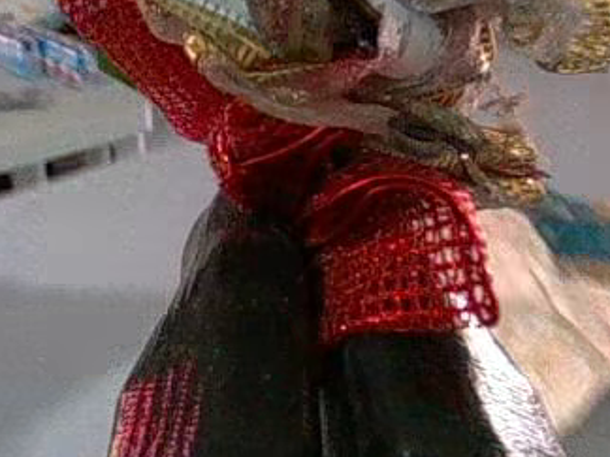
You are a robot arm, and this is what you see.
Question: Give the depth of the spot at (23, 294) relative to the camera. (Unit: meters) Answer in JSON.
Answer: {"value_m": 0.284}

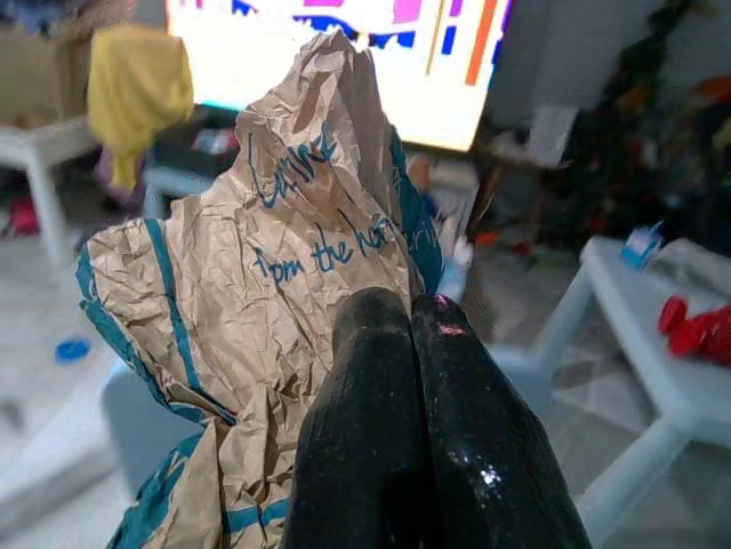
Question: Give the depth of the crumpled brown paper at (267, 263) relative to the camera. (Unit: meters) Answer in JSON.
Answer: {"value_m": 0.134}

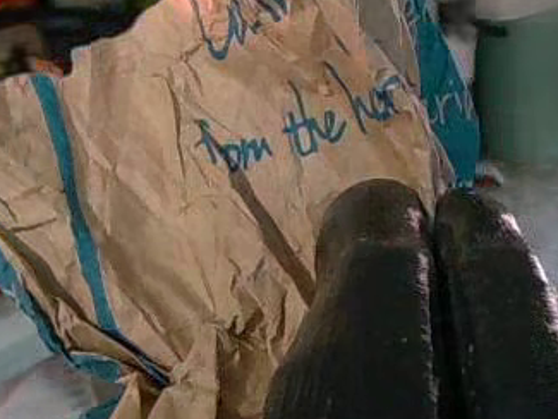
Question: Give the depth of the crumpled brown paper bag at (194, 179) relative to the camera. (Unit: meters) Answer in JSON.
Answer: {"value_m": 0.129}

